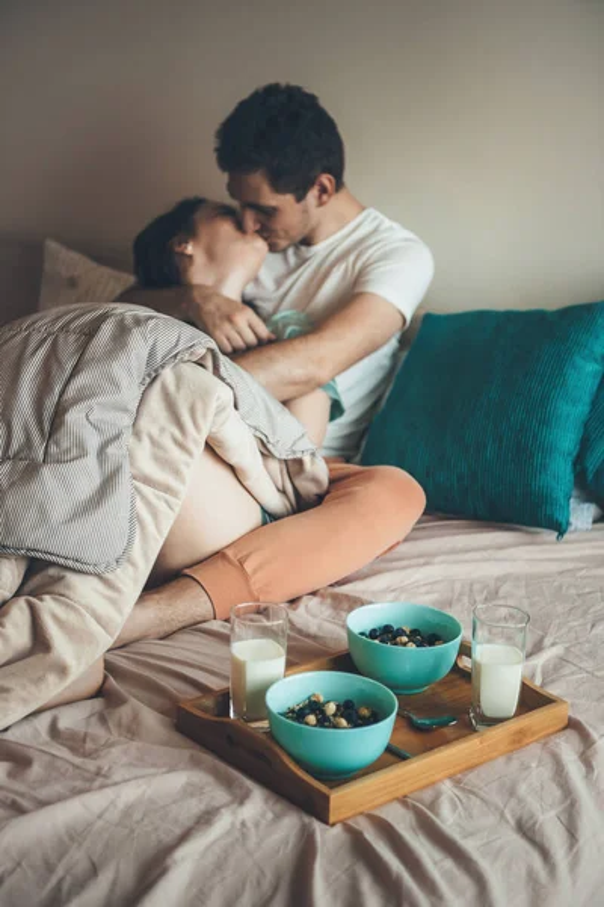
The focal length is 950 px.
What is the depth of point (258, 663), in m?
1.110
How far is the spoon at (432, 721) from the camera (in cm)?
110.7
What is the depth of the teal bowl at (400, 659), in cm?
116.4
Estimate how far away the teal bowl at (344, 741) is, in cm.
98.4
